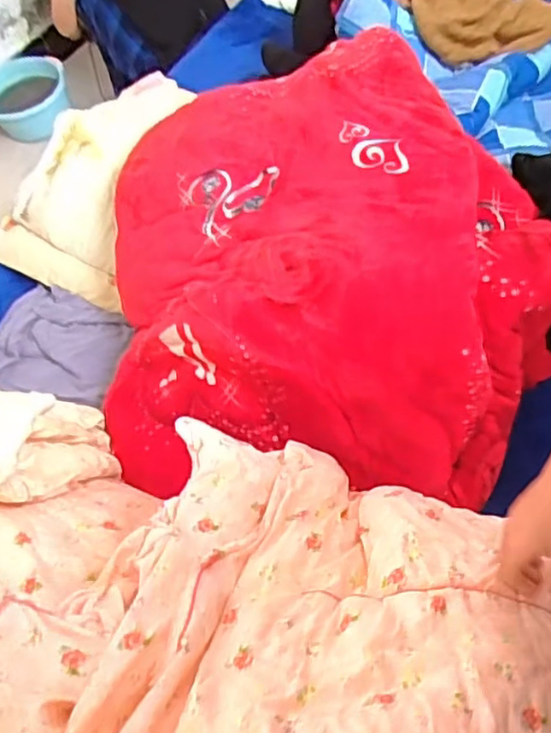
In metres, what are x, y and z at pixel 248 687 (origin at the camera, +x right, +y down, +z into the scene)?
(-0.021, 0.249, 0.438)

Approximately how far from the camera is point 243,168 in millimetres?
1112

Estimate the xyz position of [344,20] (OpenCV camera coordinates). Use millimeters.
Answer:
(164, -674, 1356)

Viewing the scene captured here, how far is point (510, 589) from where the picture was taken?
0.489 meters

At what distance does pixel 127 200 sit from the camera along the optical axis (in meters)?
1.279

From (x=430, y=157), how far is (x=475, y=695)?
0.777 m

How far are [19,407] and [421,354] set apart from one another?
482 millimetres

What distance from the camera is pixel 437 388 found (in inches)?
30.70

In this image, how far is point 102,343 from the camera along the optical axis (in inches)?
51.39

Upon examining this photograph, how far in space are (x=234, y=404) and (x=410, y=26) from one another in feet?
3.268

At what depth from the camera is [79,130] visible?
1521mm

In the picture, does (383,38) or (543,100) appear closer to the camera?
(383,38)

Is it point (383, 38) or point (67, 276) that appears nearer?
point (383, 38)

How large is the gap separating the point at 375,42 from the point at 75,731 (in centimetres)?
111.8

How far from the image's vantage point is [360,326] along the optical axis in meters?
0.796

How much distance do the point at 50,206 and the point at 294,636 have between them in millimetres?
1267

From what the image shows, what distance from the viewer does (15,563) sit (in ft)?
2.126

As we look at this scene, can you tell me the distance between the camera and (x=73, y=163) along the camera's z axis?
59.92 inches

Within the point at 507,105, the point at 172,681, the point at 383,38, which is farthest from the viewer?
the point at 507,105

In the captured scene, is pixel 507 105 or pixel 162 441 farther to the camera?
pixel 507 105

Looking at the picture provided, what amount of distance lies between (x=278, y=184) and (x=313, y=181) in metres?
0.063

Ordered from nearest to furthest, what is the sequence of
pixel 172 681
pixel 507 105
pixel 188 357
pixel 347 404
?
pixel 172 681, pixel 347 404, pixel 188 357, pixel 507 105

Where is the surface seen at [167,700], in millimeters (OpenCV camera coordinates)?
(-82, 263, 455)
